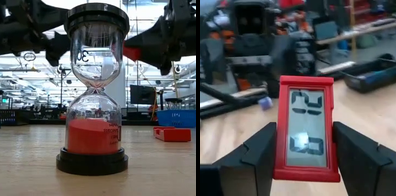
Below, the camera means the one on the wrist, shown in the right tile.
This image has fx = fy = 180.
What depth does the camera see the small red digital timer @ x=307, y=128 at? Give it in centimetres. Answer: approximately 10.3 centimetres
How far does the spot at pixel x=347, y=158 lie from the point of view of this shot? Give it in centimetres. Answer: approximately 8.4 centimetres
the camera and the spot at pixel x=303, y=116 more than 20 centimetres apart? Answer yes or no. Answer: no
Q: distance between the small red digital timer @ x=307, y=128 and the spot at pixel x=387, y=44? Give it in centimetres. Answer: approximately 462.0 centimetres
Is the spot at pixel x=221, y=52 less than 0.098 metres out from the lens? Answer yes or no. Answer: no
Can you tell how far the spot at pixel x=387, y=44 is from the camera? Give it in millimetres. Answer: approximately 4086 millimetres
